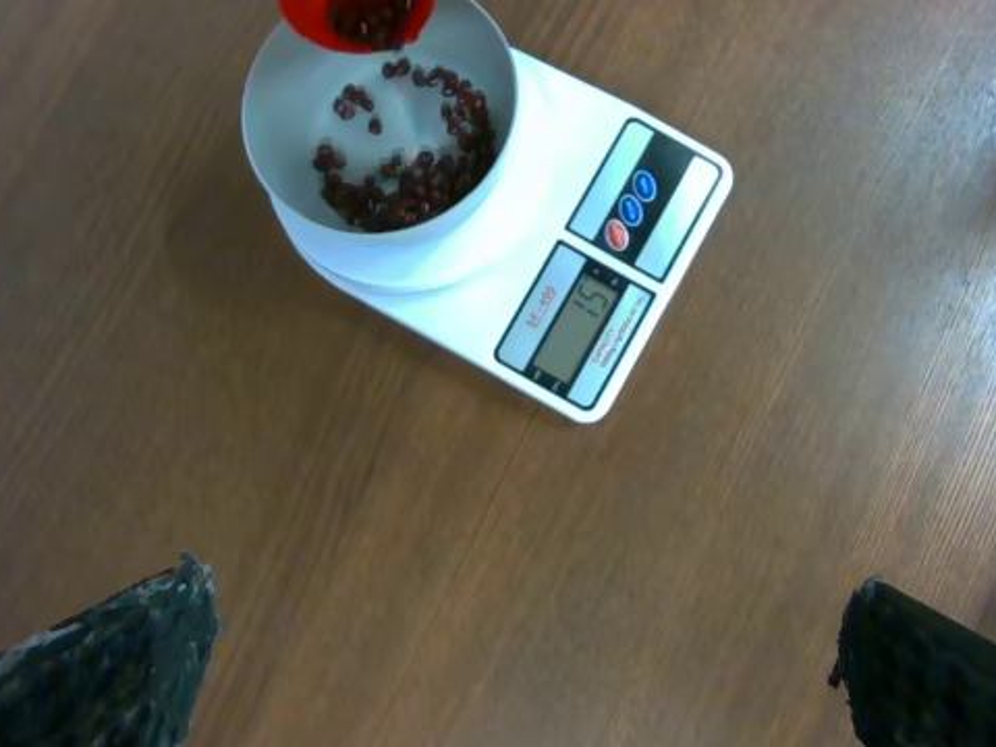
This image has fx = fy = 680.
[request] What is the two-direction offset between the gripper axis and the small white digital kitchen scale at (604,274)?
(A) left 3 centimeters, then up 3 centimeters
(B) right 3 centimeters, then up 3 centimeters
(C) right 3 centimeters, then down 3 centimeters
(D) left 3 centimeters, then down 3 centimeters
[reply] C
